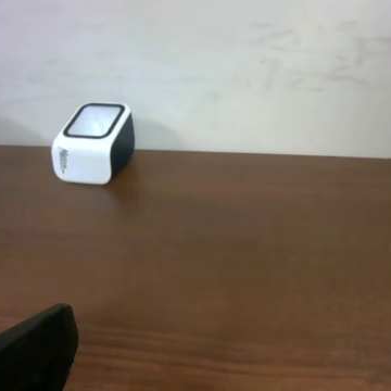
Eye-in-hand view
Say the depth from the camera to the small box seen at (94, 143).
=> approximately 49.7 cm
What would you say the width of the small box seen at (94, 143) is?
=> approximately 11.9 cm
